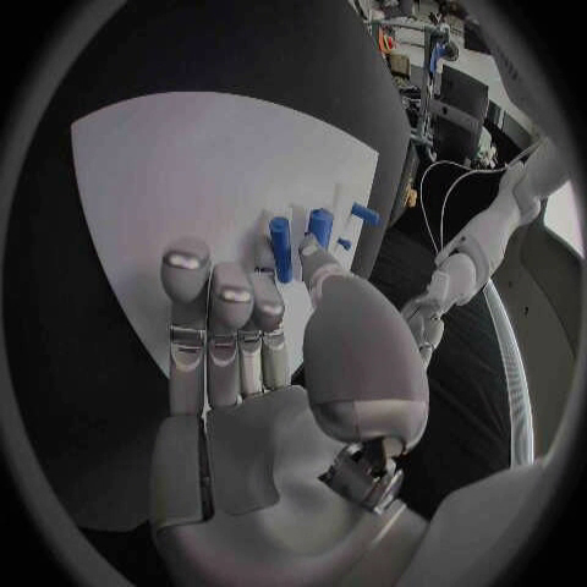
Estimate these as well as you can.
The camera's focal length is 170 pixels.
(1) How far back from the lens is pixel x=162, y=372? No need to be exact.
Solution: 5 in.
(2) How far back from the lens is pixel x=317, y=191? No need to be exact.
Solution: 7 in.
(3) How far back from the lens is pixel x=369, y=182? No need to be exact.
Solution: 11 in.
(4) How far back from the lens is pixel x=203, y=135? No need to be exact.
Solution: 3 in.
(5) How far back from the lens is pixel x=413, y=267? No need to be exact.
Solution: 77 in.
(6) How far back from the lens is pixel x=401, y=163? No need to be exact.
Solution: 17 in.
